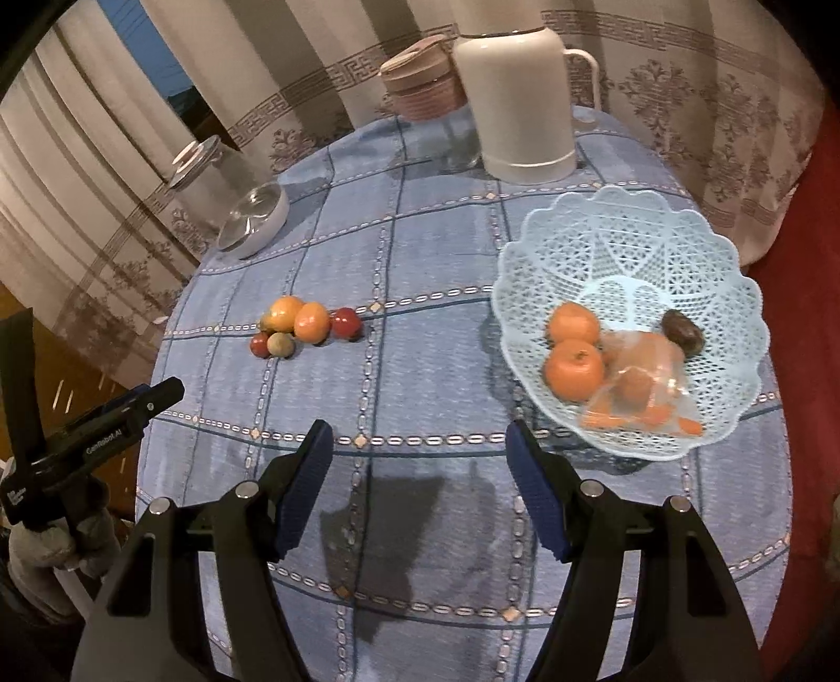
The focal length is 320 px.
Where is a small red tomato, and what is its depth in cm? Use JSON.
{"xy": [345, 320], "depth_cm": 29.2}
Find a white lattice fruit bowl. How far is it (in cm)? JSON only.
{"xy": [613, 252], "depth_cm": 23.7}
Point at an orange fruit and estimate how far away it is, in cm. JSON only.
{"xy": [573, 370], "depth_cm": 17.5}
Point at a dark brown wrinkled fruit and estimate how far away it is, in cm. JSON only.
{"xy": [678, 328], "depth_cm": 17.3}
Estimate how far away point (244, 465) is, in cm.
28.0
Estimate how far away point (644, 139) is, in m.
0.371
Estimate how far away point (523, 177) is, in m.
0.322
